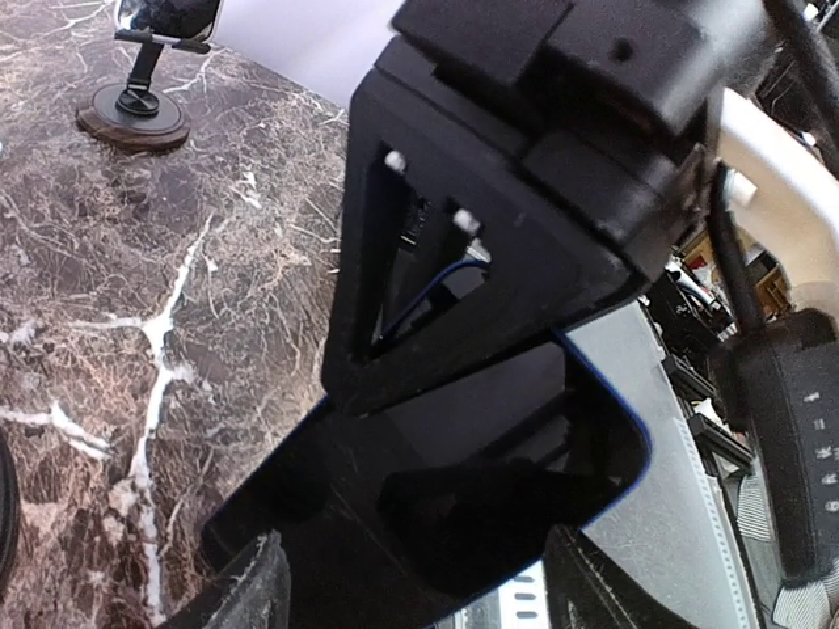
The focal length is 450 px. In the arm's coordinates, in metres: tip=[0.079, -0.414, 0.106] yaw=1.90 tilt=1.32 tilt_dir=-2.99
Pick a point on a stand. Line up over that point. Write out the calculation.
Stand: at (129, 117)
Where the gripper would land: (332, 590)
Offset right in the image ≈ -0.188 m
Offset up in the image ≈ 0.252 m
Image right, in the arm's axes = (cos(yaw), sin(yaw)) = (cos(1.90), sin(1.90)) = (-0.323, 0.946)
Image up, in the arm's axes = (-sin(yaw), cos(yaw)) = (-0.946, -0.323)
Move = offset right * image right + offset up * image up = -0.188 * (-0.323, 0.946) + 0.252 * (-0.946, -0.323) = (-0.178, -0.259) m
New position = tip + move = (0.079, -0.414) + (-0.178, -0.259) = (-0.099, -0.673) m
Distance to move = sqrt((-0.178)^2 + (-0.259)^2) = 0.314 m
Lined up already (within 0.02 m)? 0.314 >= 0.02, so no
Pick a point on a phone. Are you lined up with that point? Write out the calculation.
Phone: at (171, 20)
Where the gripper would land: (332, 590)
Offset right in the image ≈ -0.188 m
Offset up in the image ≈ 0.263 m
Image right, in the arm's axes = (cos(yaw), sin(yaw)) = (cos(1.90), sin(1.90)) = (-0.323, 0.946)
Image up, in the arm's axes = (-sin(yaw), cos(yaw)) = (-0.946, -0.323)
Move = offset right * image right + offset up * image up = -0.188 * (-0.323, 0.946) + 0.263 * (-0.946, -0.323) = (-0.188, -0.263) m
New position = tip + move = (0.079, -0.414) + (-0.188, -0.263) = (-0.109, -0.677) m
Distance to move = sqrt((-0.188)^2 + (-0.263)^2) = 0.323 m
Lined up (within 0.02 m)? 0.323 >= 0.02, so no
